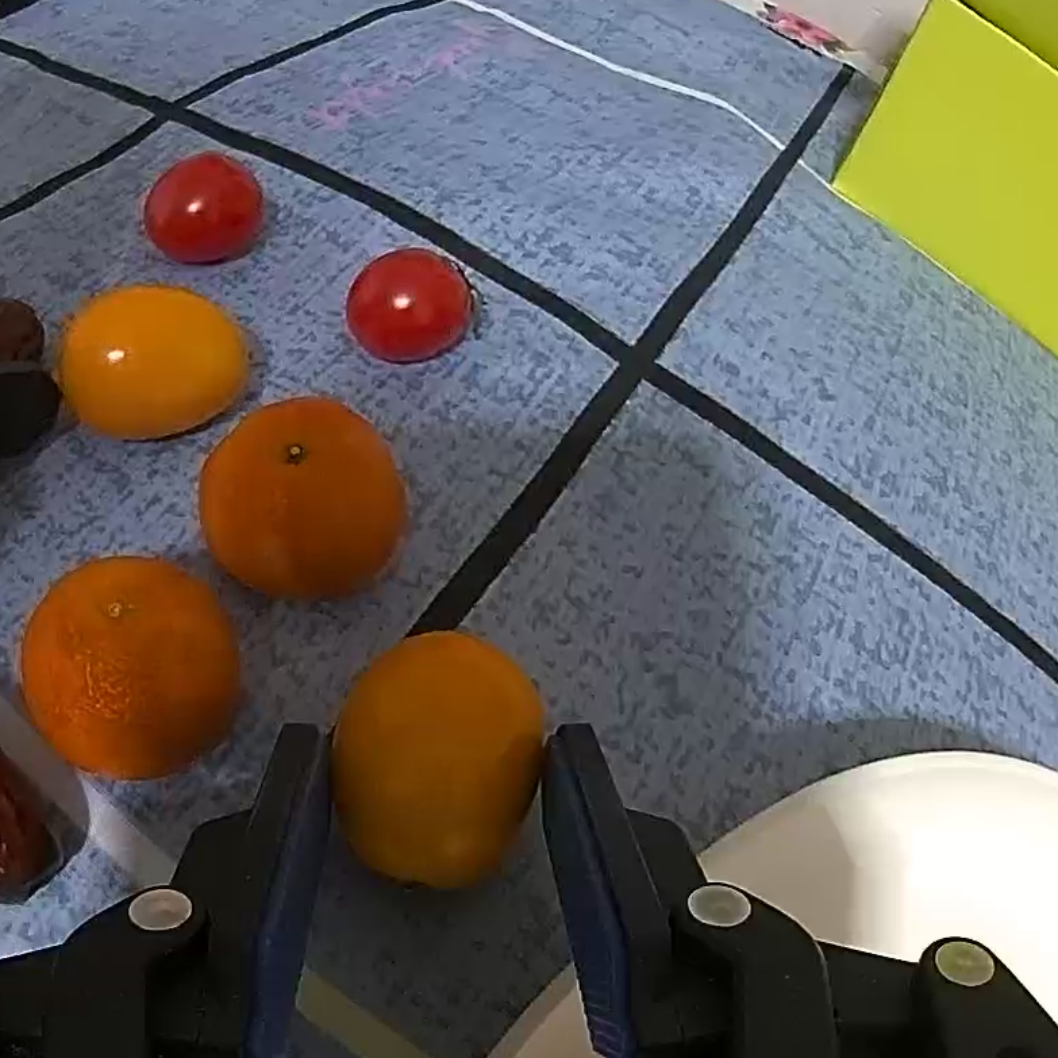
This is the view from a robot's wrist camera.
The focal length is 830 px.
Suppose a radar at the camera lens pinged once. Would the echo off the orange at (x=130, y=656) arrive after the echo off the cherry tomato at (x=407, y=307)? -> no
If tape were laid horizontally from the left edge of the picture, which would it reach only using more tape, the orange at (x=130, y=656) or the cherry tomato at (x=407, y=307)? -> the cherry tomato
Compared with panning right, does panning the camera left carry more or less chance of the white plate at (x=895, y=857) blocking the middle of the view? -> less
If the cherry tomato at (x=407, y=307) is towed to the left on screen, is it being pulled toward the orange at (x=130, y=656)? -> yes
